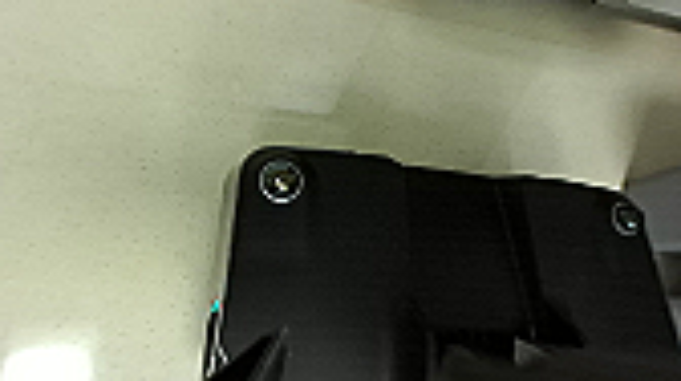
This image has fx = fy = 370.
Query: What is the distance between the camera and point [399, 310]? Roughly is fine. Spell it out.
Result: Forty-four centimetres.
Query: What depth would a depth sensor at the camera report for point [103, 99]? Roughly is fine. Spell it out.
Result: Seventy-three centimetres.
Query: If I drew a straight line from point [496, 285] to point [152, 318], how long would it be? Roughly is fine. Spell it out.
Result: Fifty-eight centimetres.
